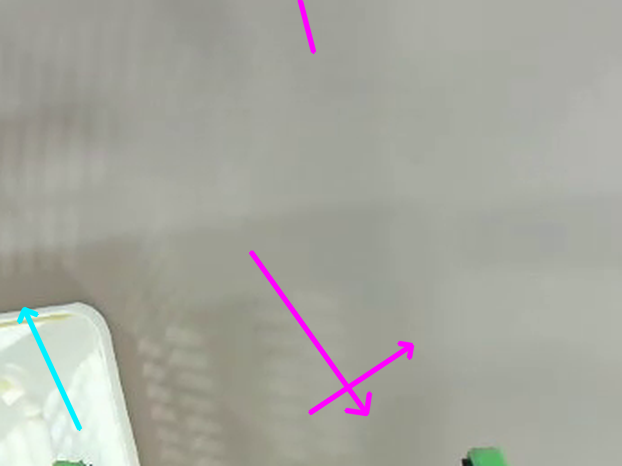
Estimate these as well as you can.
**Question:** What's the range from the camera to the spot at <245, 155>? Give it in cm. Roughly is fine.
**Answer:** 28 centimeters

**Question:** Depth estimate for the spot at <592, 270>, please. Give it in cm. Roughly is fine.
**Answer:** 28 centimeters

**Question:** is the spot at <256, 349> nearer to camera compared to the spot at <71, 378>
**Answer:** Nope

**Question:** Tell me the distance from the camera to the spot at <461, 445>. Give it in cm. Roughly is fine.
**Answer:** 30 centimeters

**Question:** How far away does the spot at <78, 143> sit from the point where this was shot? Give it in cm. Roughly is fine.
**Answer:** 28 centimeters

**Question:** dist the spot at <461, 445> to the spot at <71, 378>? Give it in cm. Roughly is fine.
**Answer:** 18 centimeters

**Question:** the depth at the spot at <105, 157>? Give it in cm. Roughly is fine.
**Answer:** 28 centimeters

